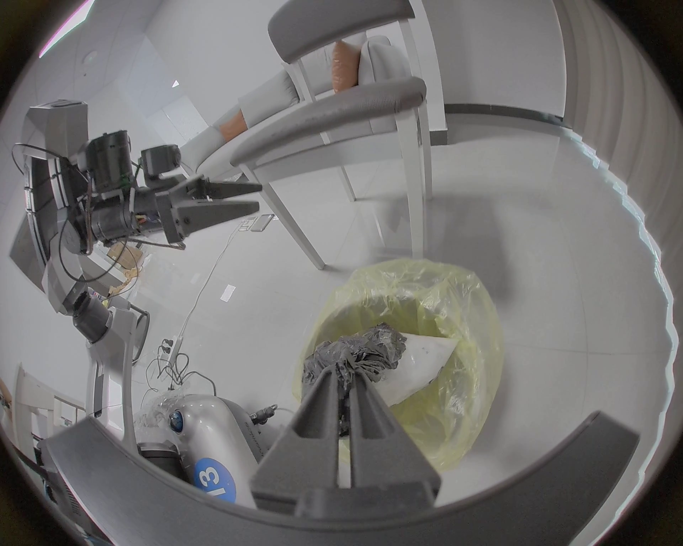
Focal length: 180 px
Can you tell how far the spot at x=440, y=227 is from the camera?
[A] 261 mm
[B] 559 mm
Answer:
B
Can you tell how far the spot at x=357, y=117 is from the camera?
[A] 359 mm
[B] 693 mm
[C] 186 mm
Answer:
C
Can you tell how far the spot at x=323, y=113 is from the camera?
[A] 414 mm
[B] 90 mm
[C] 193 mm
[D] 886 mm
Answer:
C
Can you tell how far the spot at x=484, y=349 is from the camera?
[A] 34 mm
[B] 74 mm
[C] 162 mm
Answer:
C
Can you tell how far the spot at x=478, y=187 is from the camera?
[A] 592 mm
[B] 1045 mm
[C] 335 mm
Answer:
A
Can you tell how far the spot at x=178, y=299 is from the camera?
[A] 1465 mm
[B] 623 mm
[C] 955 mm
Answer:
C
